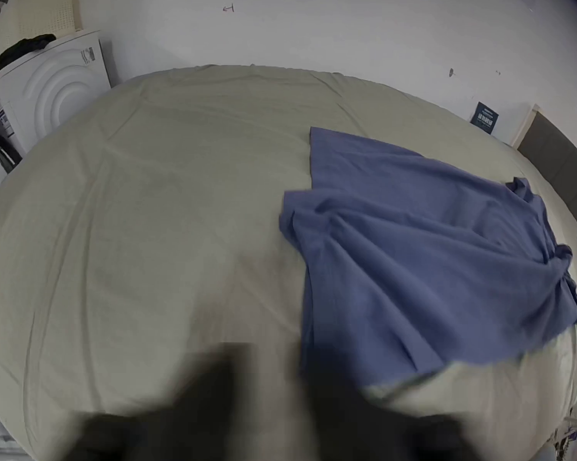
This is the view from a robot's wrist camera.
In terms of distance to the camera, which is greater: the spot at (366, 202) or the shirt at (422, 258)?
the spot at (366, 202)
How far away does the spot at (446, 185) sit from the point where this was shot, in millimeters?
276 mm
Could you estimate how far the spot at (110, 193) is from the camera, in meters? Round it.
0.21 m
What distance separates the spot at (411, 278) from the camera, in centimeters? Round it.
16 cm
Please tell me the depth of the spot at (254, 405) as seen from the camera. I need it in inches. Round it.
4 in
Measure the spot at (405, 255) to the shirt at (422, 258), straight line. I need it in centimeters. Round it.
2 cm
